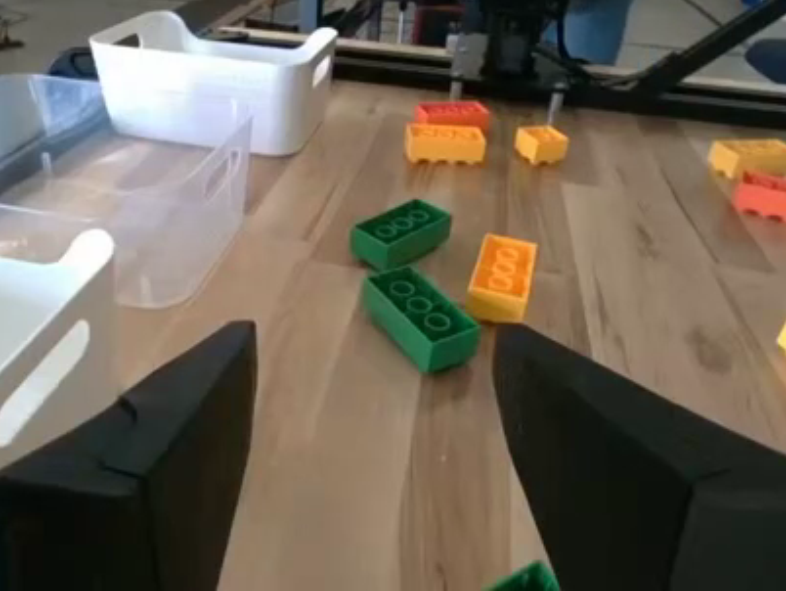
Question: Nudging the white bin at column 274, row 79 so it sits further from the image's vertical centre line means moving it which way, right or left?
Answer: left

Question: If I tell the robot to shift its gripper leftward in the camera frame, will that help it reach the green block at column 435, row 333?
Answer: no

